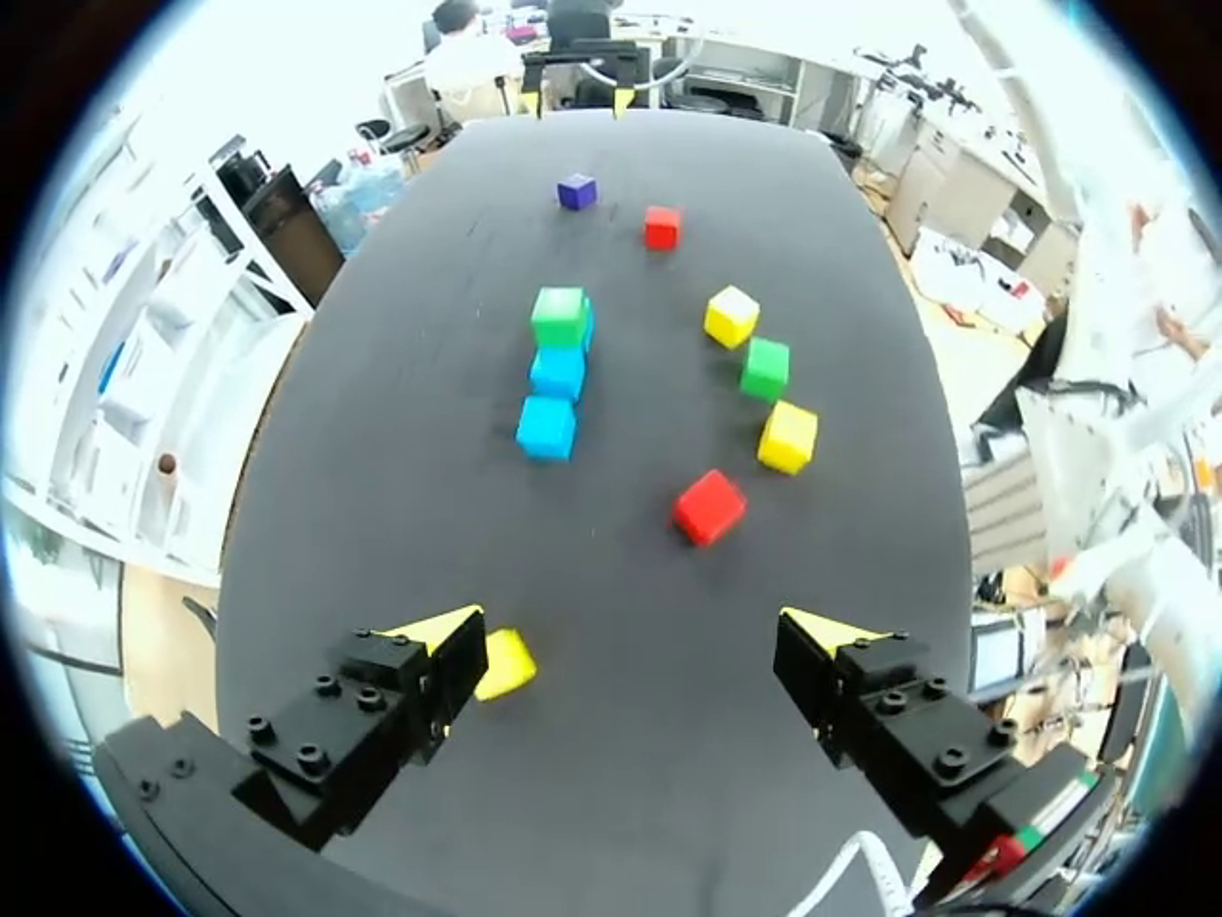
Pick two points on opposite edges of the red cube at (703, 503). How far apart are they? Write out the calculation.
Physical span ~ 3.3 cm
Endpoints: (689, 489), (728, 528)
Span in pixels = sqrt((728 - 689)**2 + (528 - 489)**2) = 55 px
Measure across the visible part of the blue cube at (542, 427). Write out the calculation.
Physical span ~ 3.5 cm
Endpoints: (520, 423), (573, 434)
Span in pixels = sqrt((573 - 520)**2 + (434 - 423)**2) = 54 px
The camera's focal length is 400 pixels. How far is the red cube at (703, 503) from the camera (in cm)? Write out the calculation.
Depth = focal length * physical span / span in pixels = 400 * 3.3 / 55 = 24.0 cm
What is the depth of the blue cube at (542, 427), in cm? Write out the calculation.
Depth = focal length * physical span / span in pixels = 400 * 3.5 / 54 = 25.9 cm
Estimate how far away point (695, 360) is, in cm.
30.2
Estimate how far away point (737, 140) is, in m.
0.463
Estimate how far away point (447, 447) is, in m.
0.279
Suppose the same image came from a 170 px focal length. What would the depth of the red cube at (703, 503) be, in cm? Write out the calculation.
Depth = focal length * physical span / span in pixels = 170 * 3.3 / 55 = 10.2 cm
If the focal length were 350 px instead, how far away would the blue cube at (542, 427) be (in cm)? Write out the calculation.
Depth = focal length * physical span / span in pixels = 350 * 3.5 / 54 = 22.7 cm
